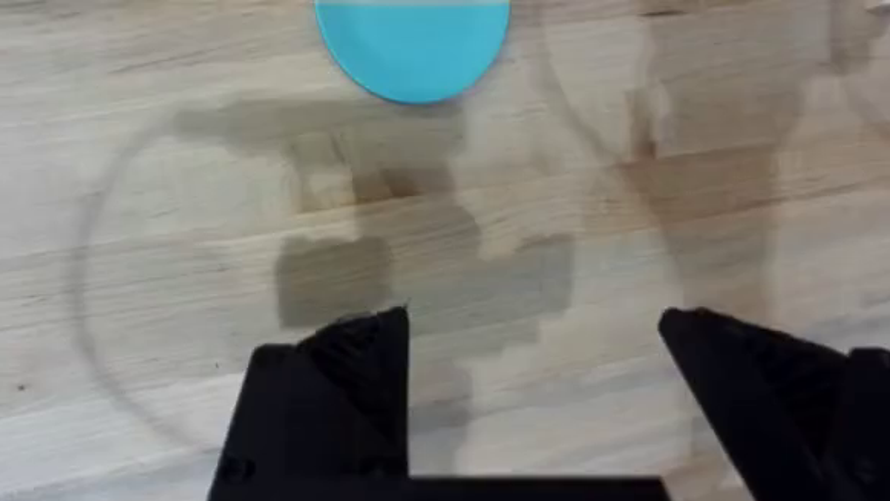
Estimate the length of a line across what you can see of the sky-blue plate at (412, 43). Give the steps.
Physical span ≈ 10.1 cm
Edge pixels: (328, 52), (498, 52)
Span in the image = 498 - 328 = 170 px
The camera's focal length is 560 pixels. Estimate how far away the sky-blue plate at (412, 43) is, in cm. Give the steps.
Depth = focal length · physical span / span in the image = 560 · 10.1 / 170 = 33.3 cm
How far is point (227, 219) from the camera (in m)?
0.332
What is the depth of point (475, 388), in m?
0.379
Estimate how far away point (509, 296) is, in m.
0.372
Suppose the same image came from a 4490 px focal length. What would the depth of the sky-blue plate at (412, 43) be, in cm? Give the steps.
Depth = focal length · physical span / span in the image = 4490 · 10.1 / 170 = 266.8 cm
